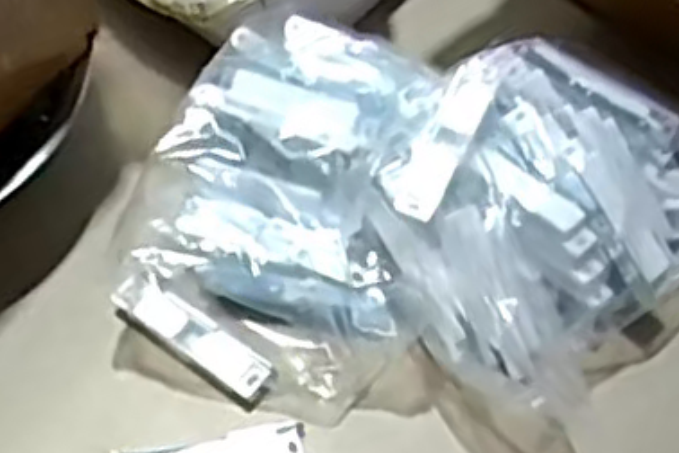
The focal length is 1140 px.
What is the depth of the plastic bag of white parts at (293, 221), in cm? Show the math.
Endpoints: (298, 16), (298, 415)
Actual size ≈ 21.5 cm
Size in pixels = 415 - 16 = 399 px
Distance from the camera = focal length × actual size / size in pixels = 1140 × 21.5 / 399 = 61.4 cm
